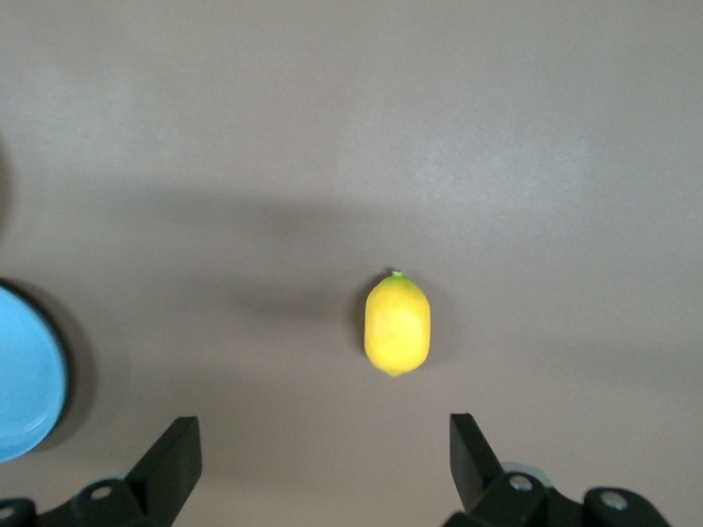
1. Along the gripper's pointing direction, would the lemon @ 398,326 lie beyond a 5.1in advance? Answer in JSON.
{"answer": true}
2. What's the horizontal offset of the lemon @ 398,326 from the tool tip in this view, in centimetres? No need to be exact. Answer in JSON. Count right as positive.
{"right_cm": 5}
